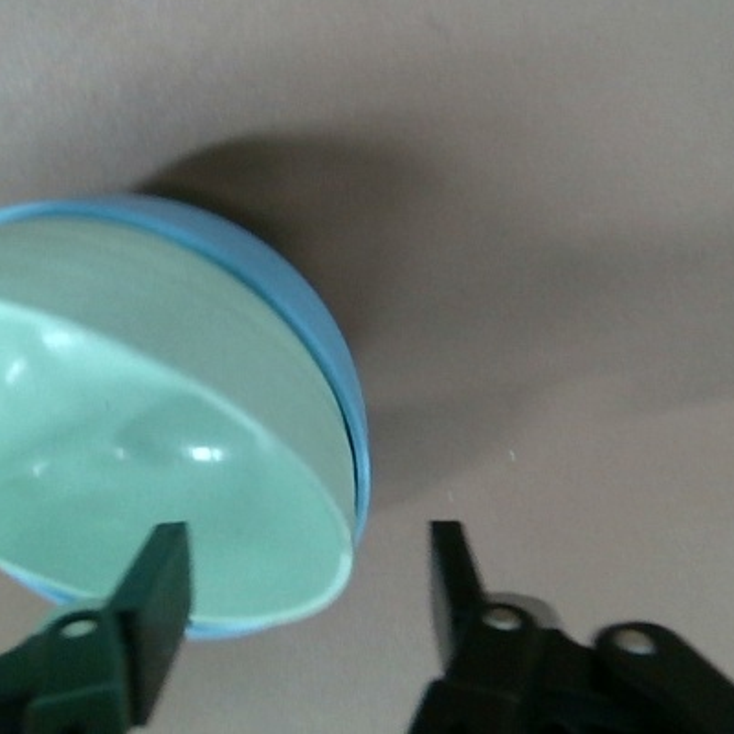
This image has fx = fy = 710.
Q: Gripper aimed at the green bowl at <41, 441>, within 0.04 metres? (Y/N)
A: N
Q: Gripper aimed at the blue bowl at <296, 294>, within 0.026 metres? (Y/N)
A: N
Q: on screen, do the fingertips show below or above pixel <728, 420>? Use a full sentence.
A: The fingertips appear below pixel <728, 420> in the camera image.
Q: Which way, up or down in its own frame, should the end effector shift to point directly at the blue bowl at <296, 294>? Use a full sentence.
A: For pointing at the blue bowl at <296, 294>, the required vertical shift in the end effector's frame is up.
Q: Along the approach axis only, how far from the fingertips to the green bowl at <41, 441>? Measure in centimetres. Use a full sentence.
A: Looking down the gripper's axis, the fingertips are behind the green bowl at <41, 441> by 5.9 centimetres.
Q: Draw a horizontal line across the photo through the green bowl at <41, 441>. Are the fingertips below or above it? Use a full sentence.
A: In the photo, the fingertips are below the green bowl at <41, 441>.
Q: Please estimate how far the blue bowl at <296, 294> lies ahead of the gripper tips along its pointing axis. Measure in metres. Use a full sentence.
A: The approach-axis offset between the TCP and the blue bowl at <296, 294> is 0.014 metres.
